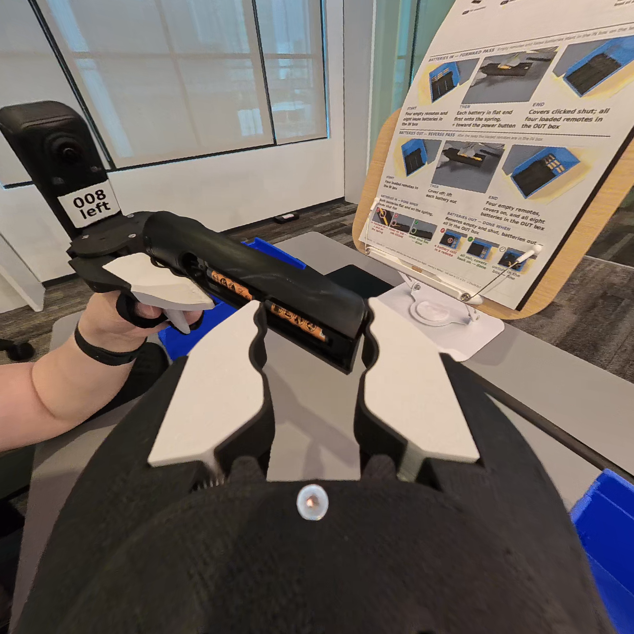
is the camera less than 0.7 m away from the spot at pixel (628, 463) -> yes
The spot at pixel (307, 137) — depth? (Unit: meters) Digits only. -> 3.05
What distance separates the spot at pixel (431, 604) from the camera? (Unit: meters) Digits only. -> 0.04
